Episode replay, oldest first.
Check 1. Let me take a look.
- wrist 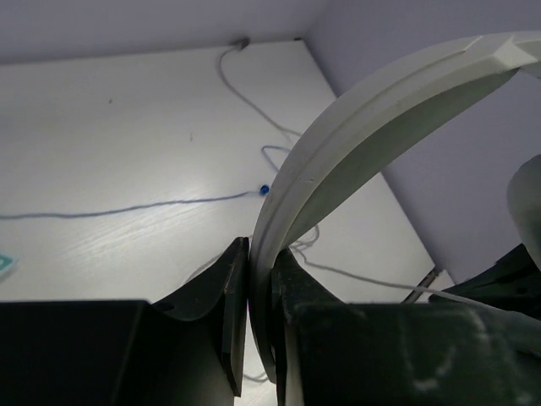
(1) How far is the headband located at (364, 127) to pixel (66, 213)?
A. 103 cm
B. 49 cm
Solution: B
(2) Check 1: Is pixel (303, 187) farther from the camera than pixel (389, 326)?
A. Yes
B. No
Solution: A
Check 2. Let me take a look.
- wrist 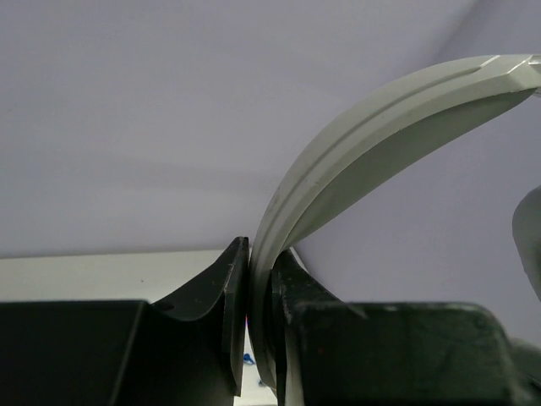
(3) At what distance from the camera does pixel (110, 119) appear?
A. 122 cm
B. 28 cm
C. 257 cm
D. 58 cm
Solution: D
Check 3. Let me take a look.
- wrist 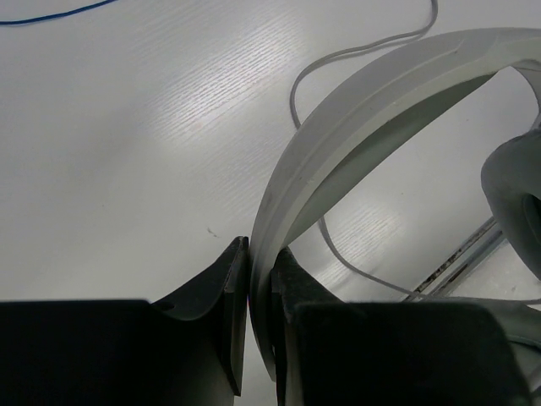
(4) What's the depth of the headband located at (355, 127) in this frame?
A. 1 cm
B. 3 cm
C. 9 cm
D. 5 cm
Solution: C
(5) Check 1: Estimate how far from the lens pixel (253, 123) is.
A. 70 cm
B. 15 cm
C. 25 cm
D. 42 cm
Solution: A
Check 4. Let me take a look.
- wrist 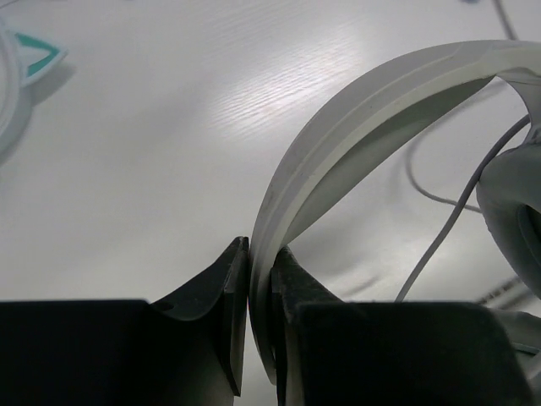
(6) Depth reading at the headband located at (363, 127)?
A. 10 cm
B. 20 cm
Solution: A
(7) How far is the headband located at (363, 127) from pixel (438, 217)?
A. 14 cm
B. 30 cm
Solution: B
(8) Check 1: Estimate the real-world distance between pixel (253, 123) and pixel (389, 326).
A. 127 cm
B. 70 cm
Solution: B
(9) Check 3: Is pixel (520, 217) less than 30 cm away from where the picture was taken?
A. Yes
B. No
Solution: A
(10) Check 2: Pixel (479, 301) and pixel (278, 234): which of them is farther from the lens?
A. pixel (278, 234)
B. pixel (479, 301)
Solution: B
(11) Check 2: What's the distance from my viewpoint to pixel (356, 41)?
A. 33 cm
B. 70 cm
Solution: B
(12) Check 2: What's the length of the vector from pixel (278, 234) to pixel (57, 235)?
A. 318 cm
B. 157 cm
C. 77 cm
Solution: C
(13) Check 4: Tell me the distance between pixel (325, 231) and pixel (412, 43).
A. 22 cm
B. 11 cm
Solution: A
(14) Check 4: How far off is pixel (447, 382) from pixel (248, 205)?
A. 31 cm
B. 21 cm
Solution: A
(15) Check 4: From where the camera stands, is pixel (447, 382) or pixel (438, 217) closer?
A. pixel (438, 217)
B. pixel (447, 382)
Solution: B
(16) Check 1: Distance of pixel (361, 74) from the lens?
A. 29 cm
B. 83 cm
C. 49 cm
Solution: B
